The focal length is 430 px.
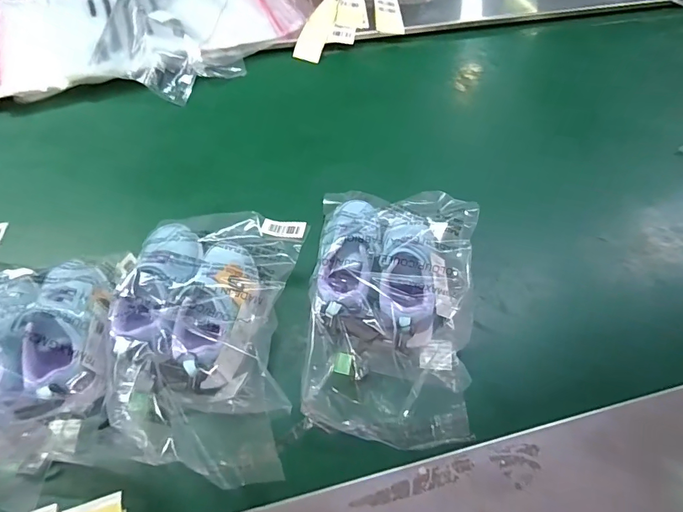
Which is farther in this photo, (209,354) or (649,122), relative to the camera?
(649,122)

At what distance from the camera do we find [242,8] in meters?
0.829

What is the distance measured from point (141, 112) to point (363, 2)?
0.499m

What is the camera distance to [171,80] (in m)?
0.745

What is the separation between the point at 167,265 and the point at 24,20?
0.654 m

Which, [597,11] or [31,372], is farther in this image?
[597,11]

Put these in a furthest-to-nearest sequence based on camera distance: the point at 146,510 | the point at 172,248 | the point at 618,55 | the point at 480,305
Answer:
the point at 618,55
the point at 480,305
the point at 172,248
the point at 146,510

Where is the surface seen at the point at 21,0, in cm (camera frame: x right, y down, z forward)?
(-59.8, -47.8, 82.0)

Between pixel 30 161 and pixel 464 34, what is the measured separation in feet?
2.670

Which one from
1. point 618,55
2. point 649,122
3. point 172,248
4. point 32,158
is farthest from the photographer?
point 618,55

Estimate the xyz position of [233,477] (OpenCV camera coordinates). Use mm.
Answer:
(-99, 204, 396)

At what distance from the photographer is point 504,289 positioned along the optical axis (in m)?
0.551

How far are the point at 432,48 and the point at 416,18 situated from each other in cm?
8.0

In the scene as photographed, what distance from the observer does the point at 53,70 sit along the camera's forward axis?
72.0 centimetres

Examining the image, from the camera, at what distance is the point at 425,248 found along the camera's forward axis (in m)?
0.494

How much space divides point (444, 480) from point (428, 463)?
0.021 m

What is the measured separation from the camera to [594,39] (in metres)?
0.861

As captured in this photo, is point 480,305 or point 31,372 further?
point 480,305

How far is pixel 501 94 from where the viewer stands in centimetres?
86.4

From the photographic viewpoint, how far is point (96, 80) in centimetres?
73.9

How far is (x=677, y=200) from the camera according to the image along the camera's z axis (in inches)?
25.86

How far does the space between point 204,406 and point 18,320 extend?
21.1 cm

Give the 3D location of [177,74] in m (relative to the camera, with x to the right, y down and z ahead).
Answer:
(-0.284, -0.314, 0.750)
